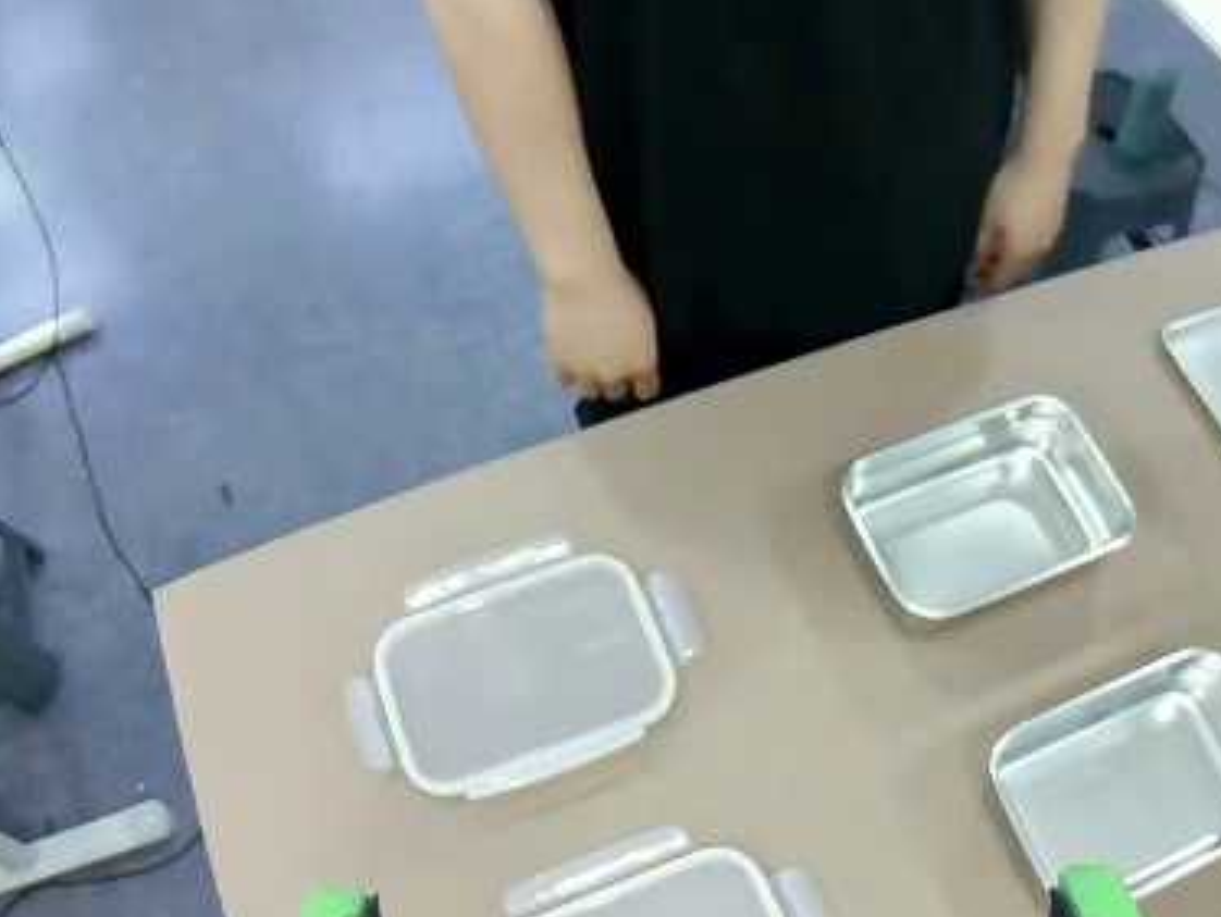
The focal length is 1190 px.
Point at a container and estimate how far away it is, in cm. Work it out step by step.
Pixel: (997, 500)
Endpoints: (954, 427), (1022, 589)
Size in pixels = sqrt((1022 - 954)^2 + (589 - 427)^2) = 176 px
Physical size: about 12.4 cm
Distance from the camera = focal length * physical size / size in pixels = 1190 * 12.4 / 176 = 83.8 cm
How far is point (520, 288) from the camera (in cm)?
200.7
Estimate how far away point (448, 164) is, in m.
2.140
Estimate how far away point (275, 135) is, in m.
2.185
